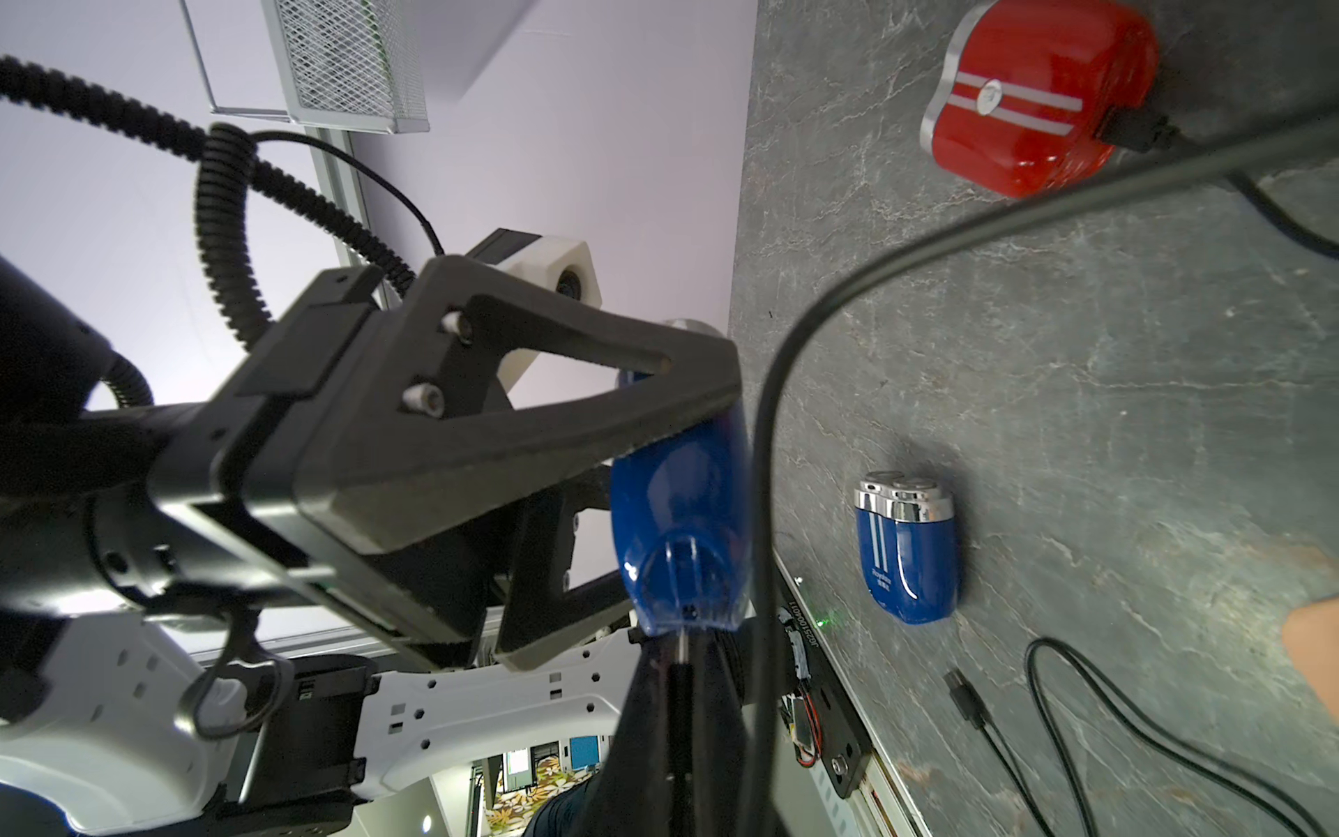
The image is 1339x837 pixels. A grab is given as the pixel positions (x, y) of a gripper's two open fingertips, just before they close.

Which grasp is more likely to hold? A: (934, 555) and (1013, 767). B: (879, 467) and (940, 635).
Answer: B

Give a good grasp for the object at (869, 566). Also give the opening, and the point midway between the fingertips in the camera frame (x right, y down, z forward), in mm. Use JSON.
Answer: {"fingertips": [[896, 458], [945, 633]], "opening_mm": 87, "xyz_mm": [135, 68, 256]}

